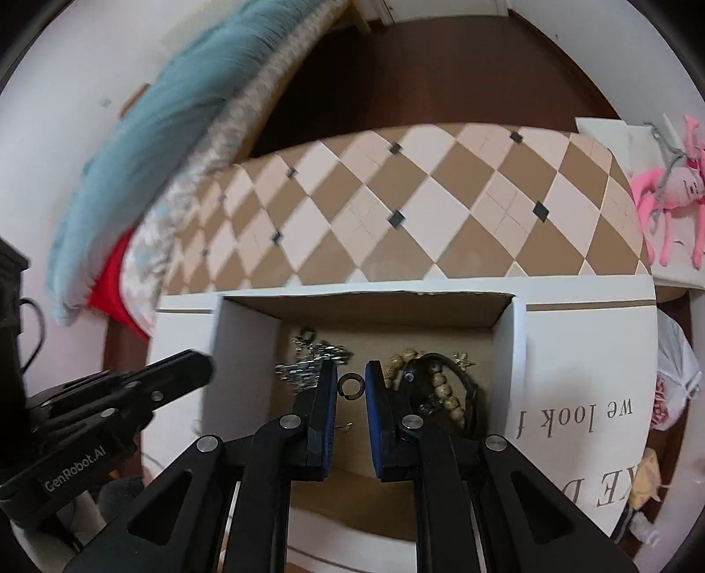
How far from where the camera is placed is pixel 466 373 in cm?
16.1

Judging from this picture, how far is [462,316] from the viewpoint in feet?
0.466

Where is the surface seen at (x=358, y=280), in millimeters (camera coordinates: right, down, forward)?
(6, -15, 212)

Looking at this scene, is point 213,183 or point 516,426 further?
point 213,183

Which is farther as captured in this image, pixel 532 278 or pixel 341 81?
pixel 341 81

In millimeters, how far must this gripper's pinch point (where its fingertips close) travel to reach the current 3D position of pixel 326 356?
73

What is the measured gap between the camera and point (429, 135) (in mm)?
222

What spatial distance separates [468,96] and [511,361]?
1111mm

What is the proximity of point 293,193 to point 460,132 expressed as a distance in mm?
183

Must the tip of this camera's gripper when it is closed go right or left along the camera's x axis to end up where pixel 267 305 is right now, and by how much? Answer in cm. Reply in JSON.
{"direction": "left", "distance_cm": 5.6}

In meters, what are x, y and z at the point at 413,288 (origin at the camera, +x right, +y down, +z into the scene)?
(0.028, -0.005, 0.119)

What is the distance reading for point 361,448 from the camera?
0.175m

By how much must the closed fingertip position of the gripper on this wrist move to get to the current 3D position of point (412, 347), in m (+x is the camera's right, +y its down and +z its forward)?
(0.041, -0.004, 0.051)

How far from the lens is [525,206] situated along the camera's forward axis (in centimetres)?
17.1

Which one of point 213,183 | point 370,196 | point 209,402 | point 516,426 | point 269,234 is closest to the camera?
point 516,426

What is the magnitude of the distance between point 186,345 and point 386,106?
1.083 metres

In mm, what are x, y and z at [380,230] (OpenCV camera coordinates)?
(25, -56, 216)

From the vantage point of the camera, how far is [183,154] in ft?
1.297

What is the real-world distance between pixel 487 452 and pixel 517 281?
0.455 ft

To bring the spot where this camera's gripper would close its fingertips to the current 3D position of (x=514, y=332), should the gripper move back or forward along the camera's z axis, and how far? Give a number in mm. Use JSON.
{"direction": "back", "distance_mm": 32}

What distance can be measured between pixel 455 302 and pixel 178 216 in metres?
0.463

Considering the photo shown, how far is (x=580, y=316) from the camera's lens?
0.450 ft

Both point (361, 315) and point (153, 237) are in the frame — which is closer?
point (361, 315)

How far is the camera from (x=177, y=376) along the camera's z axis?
4.63 inches

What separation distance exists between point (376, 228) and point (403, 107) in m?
0.955

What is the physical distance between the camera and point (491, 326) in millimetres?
158

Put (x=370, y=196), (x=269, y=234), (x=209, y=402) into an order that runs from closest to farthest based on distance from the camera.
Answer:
(x=209, y=402) < (x=370, y=196) < (x=269, y=234)
